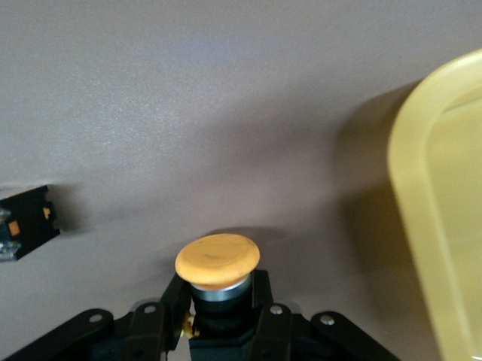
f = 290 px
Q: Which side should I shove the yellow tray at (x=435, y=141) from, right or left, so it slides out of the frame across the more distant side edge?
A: right
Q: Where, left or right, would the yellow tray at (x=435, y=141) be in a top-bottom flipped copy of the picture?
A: right
